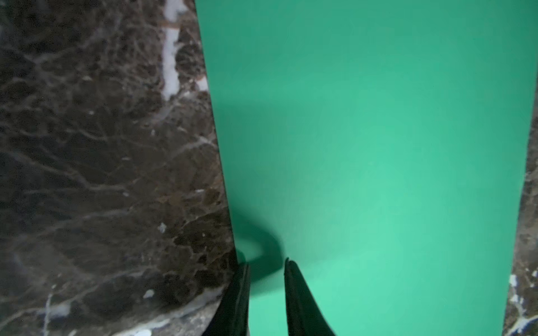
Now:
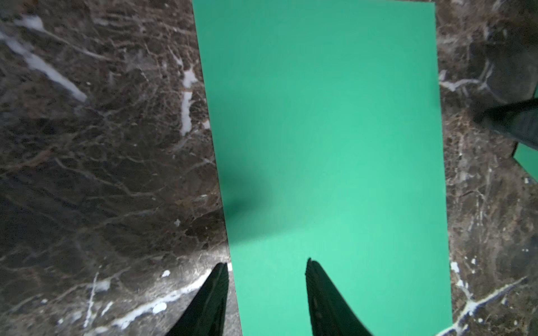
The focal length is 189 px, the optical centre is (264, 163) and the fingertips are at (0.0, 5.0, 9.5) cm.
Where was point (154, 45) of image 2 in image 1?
out of view
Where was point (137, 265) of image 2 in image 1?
[108, 284]
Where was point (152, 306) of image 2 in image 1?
[132, 333]
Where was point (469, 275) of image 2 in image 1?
[526, 289]
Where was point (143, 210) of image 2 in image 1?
[111, 210]
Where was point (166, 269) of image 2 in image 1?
[148, 289]
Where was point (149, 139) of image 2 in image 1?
[113, 104]
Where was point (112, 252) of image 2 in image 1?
[69, 268]
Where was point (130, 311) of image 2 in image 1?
out of view
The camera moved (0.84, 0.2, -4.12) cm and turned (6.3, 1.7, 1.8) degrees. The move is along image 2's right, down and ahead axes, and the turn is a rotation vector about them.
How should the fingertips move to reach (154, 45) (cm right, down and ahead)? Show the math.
In image 1: out of view, so can't triangulate
Depth by eye ≈ 11.3 cm
Right of the camera ≈ -6.6 cm
Down from the camera ≈ -6.6 cm
Offset = (right, down, depth) − fingertips = (-6.6, -6.6, 11.3) − (0.0, 5.0, 9.5) = (-6.6, -11.6, 1.8) cm
Between the fingers? no
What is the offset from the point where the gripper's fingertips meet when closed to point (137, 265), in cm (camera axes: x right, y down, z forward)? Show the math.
In image 1: (108, 284)
Lens distortion: small
Corrected for the turn = (108, 284) rotated by (-6.3, -1.7, -1.8) degrees = (89, 325)
Shift in y = 325 − 265 = 60 px
Pixels from centre = 325 − 163 = 162 px
Depth = (focal length × move down − pixels from centre × move ahead) / shift = (189 × 0.2 − 162 × (-4.12)) / 60 = (37.8 − (-667.44)) / 60 = 705.24 / 60 = 11.8 cm
Right of the camera ≈ -7.9 cm
Down from the camera ≈ 6.0 cm
Offset = (right, down, depth) − fingertips = (-7.9, 6.0, 11.8) − (0.0, 5.0, 9.5) = (-7.9, 1.0, 2.3) cm
Between the fingers? no
